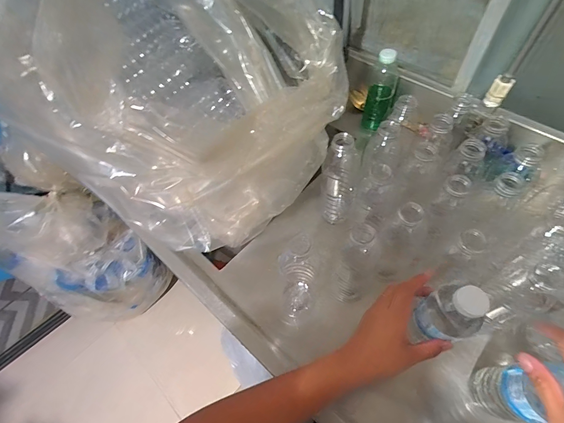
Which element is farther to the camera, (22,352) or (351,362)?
(22,352)

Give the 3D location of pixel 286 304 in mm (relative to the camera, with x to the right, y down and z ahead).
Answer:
(7, 162, 542)

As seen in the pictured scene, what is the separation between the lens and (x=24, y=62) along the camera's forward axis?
371mm

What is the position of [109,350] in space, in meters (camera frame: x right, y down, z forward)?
(-0.898, 0.726, 1.619)

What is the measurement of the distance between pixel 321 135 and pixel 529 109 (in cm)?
47.7

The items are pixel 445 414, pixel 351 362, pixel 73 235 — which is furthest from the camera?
pixel 73 235

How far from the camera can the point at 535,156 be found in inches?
16.37

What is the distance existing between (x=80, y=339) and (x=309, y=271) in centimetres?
156.8

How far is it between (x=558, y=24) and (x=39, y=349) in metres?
2.131

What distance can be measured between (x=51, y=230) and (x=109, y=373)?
3.493 ft

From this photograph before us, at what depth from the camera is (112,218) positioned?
1.085 metres

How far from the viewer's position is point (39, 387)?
1.491m

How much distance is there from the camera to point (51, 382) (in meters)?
1.519

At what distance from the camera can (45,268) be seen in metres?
1.002

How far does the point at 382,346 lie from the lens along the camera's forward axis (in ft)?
1.208

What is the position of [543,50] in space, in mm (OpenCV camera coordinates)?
(484, -299, 573)

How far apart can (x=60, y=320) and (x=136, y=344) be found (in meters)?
0.385

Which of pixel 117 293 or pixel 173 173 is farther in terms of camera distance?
pixel 117 293

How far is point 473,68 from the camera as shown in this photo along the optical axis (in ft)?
2.097

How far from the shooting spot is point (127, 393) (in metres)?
1.699

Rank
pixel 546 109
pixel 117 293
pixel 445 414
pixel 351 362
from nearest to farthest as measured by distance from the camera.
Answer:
pixel 351 362 < pixel 445 414 < pixel 546 109 < pixel 117 293

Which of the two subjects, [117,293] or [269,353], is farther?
[117,293]

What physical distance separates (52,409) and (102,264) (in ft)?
3.444
